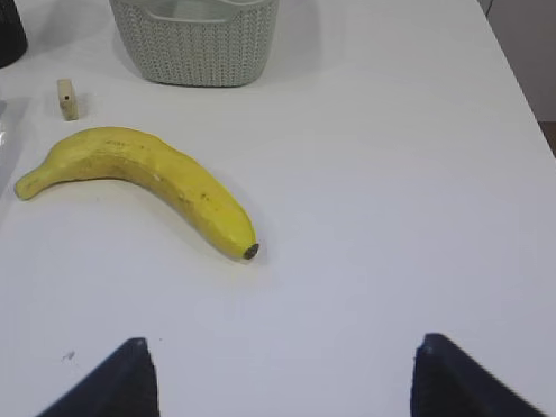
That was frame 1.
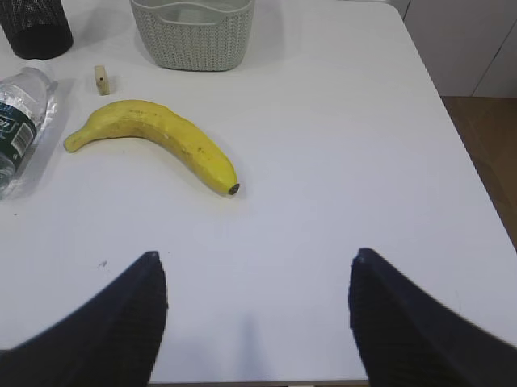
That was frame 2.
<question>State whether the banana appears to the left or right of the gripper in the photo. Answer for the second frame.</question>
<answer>left</answer>
